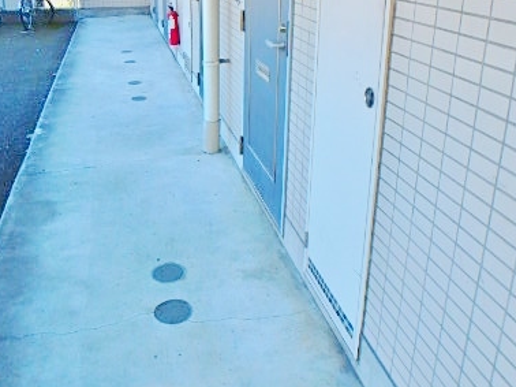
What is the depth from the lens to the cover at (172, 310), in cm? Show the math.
Opposite edges: (153, 311), (192, 311)
Real size parallel to the image plane ≈ 16.9 cm
Apparent size = 192 − 153 = 39 px
Focal length ≈ 530 px
Distance from the camera = focal length × real size ÷ apparent size = 530 × 16.9 ÷ 39 = 229.7 cm
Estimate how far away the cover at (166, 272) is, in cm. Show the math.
Opposite edges: (152, 274), (184, 271)
Real size parallel to the image plane ≈ 16.2 cm
Apparent size = √((184 − 152)² + (274 − 271)²) = 32 px
Distance from the camera = focal length × real size ÷ apparent size = 530 × 16.2 ÷ 32 = 268.3 cm
